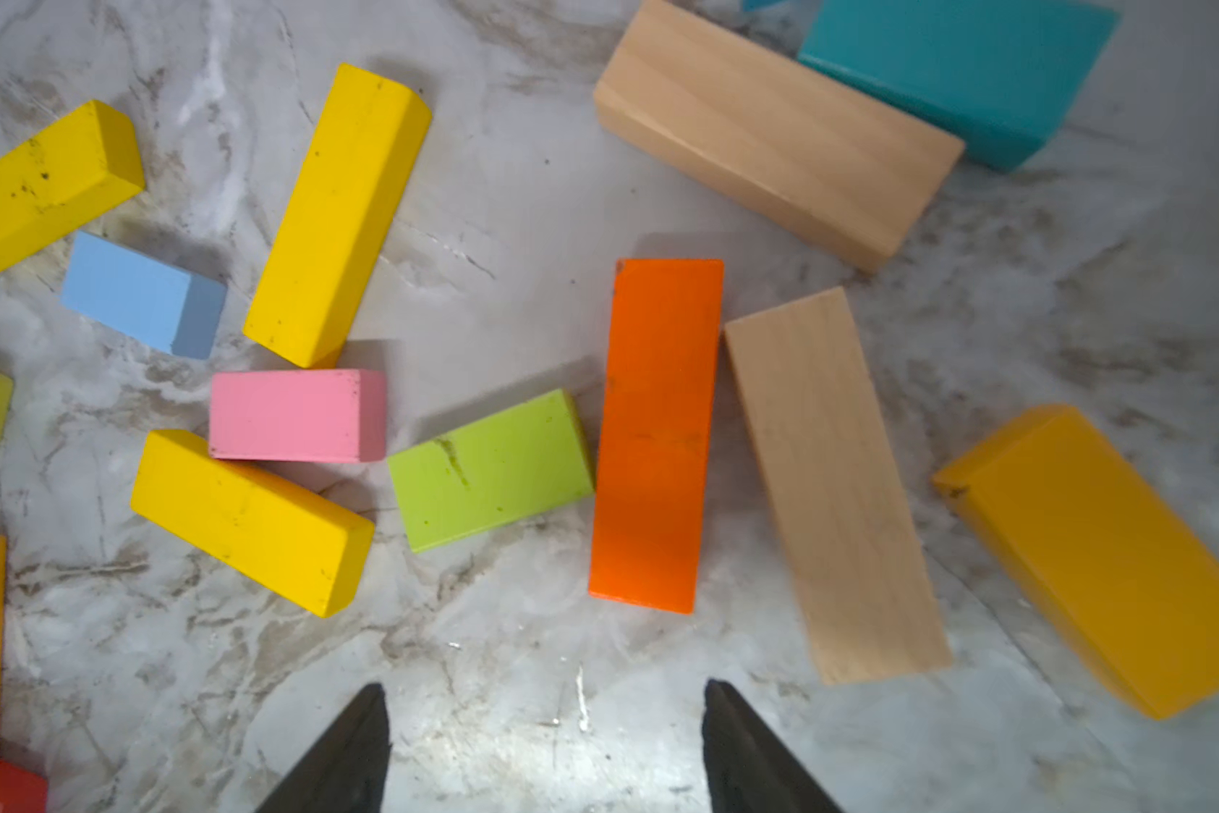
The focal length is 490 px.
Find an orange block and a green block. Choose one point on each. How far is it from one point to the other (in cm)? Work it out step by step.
Orange block: pixel (666, 309), depth ≈ 13.1 cm
Green block: pixel (502, 468), depth ≈ 14.2 cm
Difference across the image ≈ 6.1 cm
Depth difference = 14.2 - 13.1 = 1.1 cm
Total distance = √(difference across the image² + depth difference²) = √(6.1² + 1.1²) = 6.2 cm
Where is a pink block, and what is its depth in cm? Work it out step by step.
Location: (280, 414)
Edge pixels: (210, 414), (384, 416)
Size in the image = √((384 - 210)² + (416 - 414)²) = 174 px
Real size ≈ 6.2 cm
Distance from the camera = focal length · real size / size in the image = 490 · 6.2 / 174 = 17.5 cm
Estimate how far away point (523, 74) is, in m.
0.157
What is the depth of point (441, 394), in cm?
16.3
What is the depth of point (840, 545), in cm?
12.0
